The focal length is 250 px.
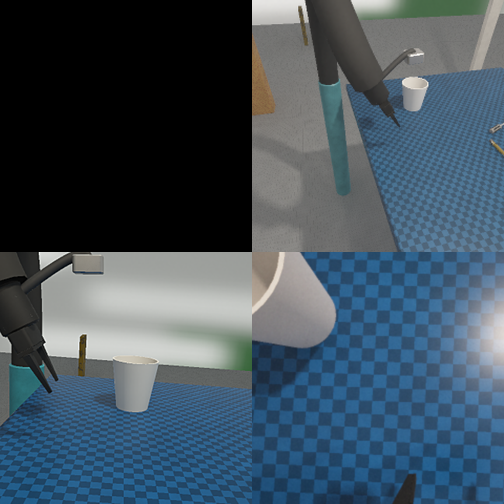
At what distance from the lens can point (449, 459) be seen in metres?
0.214

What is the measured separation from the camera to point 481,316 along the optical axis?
22.1 cm

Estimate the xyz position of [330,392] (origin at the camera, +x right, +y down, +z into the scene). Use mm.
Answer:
(-41, 14, 252)

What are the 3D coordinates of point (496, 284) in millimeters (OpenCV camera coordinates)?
(111, -89, 221)

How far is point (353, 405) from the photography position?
0.244 metres

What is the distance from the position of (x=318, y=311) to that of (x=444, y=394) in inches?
4.91

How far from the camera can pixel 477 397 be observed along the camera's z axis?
0.213m

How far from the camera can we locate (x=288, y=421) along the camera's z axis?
10.20 inches

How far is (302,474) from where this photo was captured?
0.249 metres

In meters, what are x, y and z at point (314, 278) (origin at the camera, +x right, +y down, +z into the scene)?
(-0.045, -0.076, 0.214)

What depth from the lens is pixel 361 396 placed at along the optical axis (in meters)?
0.243

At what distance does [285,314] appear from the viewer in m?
0.187

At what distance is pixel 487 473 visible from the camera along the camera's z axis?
0.665 feet
